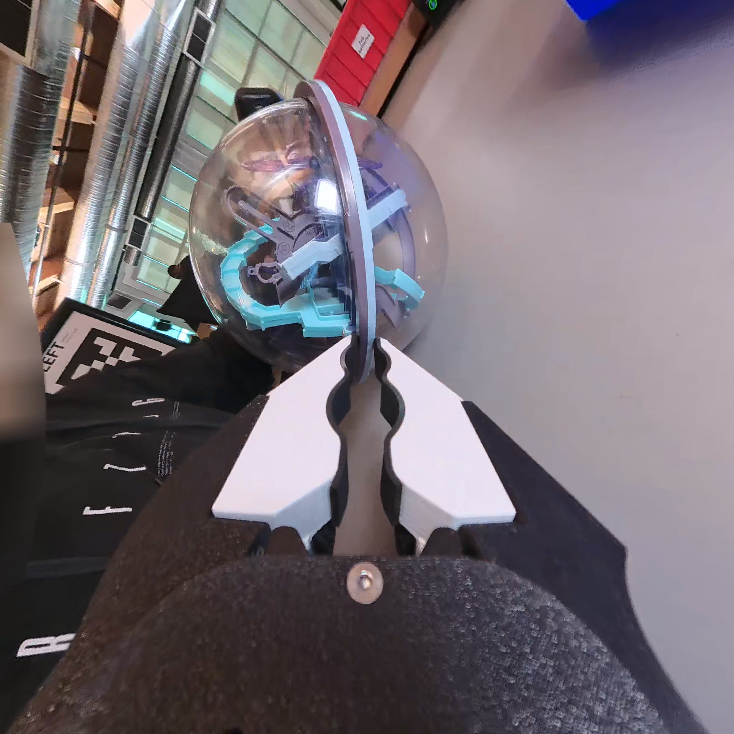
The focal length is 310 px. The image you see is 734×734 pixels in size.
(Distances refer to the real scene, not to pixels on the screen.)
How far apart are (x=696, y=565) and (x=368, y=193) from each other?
0.560 feet

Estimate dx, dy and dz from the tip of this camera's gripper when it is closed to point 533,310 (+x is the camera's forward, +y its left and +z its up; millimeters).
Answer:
(8, -87, 15)

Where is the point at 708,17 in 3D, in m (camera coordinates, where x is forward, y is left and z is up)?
(0.142, -0.158, 0.161)

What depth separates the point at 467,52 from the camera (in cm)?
38.0

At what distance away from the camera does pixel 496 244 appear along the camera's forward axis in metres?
0.204

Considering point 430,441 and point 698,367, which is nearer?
point 430,441

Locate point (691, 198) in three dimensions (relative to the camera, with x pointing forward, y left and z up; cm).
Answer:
(12.0, -12.7, 6.6)

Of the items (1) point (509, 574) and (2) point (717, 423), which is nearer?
(1) point (509, 574)

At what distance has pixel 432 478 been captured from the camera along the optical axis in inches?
2.78

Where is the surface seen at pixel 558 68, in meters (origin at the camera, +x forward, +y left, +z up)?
(0.219, -0.136, 0.212)

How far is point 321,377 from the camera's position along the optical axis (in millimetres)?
104

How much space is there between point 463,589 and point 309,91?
0.185 m

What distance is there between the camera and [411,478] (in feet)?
0.232

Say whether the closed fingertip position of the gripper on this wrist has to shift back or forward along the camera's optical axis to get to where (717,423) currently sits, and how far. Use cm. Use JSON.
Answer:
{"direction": "back", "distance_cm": 6.1}

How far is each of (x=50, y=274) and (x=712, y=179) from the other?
7.062 meters

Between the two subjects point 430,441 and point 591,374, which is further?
point 591,374

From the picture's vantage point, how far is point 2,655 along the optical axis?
21.0 cm

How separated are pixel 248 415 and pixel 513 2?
49.5 centimetres

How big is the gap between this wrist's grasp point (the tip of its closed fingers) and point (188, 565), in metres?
0.114

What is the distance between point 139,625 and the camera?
4.6cm

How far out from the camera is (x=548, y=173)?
18.9 cm

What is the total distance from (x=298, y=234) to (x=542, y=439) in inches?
5.52

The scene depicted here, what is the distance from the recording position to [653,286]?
120 millimetres

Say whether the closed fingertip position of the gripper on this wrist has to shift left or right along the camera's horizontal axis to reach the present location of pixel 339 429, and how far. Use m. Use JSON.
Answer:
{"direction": "left", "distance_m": 0.025}

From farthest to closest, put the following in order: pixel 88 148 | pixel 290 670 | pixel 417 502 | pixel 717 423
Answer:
pixel 88 148, pixel 717 423, pixel 417 502, pixel 290 670

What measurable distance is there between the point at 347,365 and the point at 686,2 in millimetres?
251

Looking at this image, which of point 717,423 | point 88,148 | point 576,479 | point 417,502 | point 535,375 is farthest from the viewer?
point 88,148
